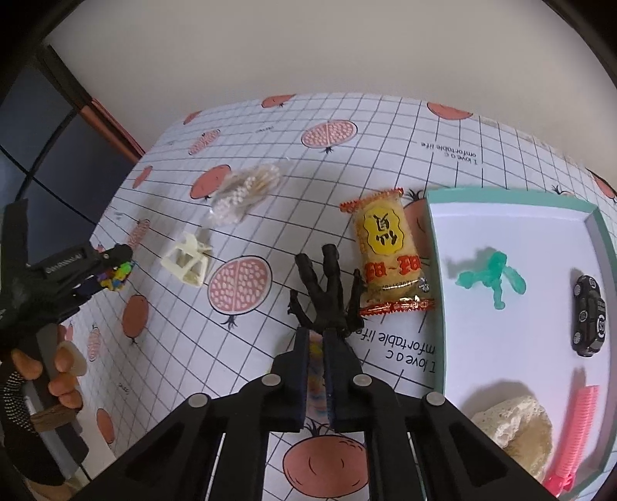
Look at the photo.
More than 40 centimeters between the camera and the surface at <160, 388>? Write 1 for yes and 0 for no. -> 0
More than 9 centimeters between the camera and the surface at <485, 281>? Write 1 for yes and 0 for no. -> 1
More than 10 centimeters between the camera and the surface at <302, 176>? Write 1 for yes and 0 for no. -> 1
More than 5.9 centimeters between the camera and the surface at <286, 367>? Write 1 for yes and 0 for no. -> 1
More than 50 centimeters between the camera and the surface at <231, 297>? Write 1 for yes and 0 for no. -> 0
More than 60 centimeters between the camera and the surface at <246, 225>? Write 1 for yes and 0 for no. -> 0
